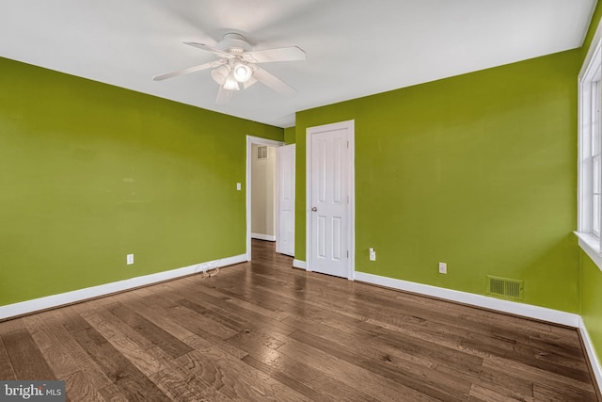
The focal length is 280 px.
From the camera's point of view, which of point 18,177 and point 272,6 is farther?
point 18,177

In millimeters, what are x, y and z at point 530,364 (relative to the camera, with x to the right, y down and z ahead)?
(1614, 1149, 1992)

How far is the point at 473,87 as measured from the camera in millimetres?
2957

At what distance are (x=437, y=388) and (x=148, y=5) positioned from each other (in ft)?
10.1

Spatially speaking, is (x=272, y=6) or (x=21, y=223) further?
(x=21, y=223)

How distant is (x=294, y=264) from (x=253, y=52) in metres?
3.26

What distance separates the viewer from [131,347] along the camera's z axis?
7.18ft

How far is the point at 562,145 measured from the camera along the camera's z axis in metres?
2.55

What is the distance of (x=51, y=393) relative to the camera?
1.70m

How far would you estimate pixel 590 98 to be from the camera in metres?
2.39

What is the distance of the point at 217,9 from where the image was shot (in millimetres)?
1900

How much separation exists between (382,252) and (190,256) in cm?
270

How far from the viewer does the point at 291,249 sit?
17.9 ft

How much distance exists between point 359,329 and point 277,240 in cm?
335

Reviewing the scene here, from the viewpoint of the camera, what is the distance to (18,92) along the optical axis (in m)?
2.72

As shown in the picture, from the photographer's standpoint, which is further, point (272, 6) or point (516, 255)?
point (516, 255)

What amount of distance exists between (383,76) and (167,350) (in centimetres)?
325

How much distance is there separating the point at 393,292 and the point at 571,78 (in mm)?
2691

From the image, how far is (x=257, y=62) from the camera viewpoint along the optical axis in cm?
222

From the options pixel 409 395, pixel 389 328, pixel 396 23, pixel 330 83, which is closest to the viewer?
pixel 409 395

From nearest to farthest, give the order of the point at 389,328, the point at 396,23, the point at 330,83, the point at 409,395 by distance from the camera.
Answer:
the point at 409,395, the point at 396,23, the point at 389,328, the point at 330,83

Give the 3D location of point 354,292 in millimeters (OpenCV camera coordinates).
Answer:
(645, 1107, 3445)

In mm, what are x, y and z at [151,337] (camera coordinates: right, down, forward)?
(-1233, 1128, 2348)
